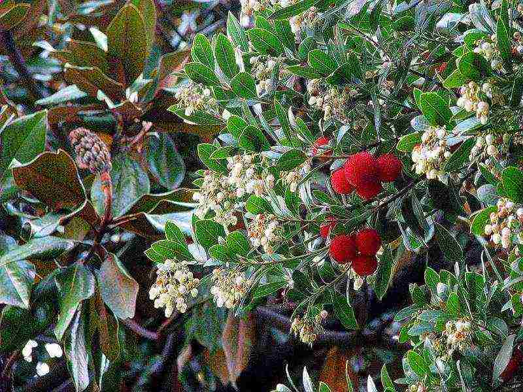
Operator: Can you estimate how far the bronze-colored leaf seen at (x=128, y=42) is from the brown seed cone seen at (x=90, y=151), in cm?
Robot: 16.8 cm
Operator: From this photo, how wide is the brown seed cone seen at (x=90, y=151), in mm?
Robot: 42 mm
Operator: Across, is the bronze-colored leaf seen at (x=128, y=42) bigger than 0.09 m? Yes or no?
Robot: no
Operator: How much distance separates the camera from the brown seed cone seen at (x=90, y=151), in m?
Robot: 1.286 m
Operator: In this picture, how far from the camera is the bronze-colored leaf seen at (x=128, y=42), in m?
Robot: 1.350 m
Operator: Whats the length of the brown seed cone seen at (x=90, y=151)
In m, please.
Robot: 0.068 m
